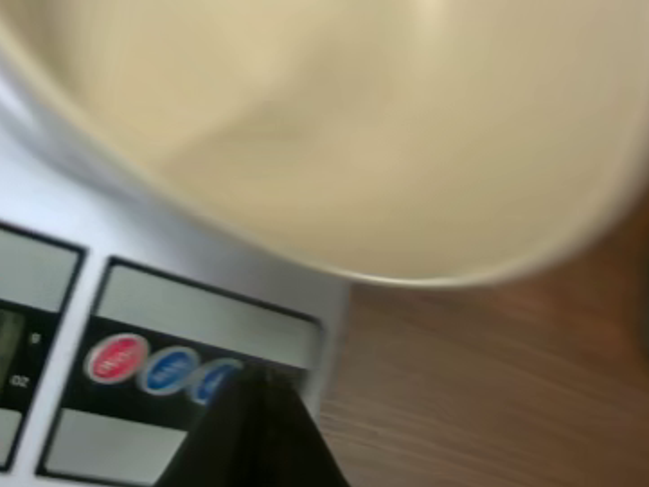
Where in the image do you see the glossy white round bowl, and how far from the camera (in inches)? -> (371, 51), 6.5 inches
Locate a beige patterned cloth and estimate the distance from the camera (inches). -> Not found.
What's the depth to the round buttons seen at (159, 369)? In inches, please. Digits only. -> 6.0
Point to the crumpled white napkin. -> Not in the image.
